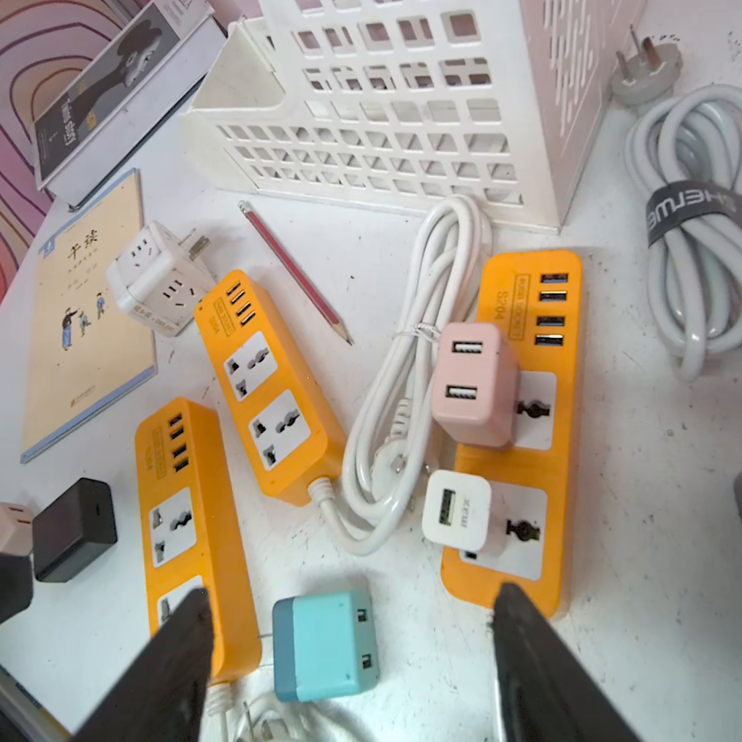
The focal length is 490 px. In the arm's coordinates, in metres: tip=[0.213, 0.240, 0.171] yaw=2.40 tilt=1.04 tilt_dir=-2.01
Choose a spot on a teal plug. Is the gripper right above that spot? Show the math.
Teal plug: at (325, 627)
Where the gripper would land: (517, 623)
Error right in the image ≈ -0.086 m
Error up in the image ≈ -0.003 m
Image right, in the arm's axes = (cos(yaw), sin(yaw)) = (cos(2.40), sin(2.40)) = (-0.737, 0.675)
Image up, in the arm's axes = (-sin(yaw), cos(yaw)) = (-0.675, -0.737)
Move = error right × image right + error up × image up = -0.086 × (-0.737, 0.675) + (-0.003) × (-0.675, -0.737) = (0.065, -0.056) m
New position = tip + move = (0.213, 0.240) + (0.065, -0.056) = (0.278, 0.184) m
Distance to move = √(0.065² + (-0.056)²) = 0.086 m
Lined up (within 0.02 m)? 0.086 ≥ 0.02, so no
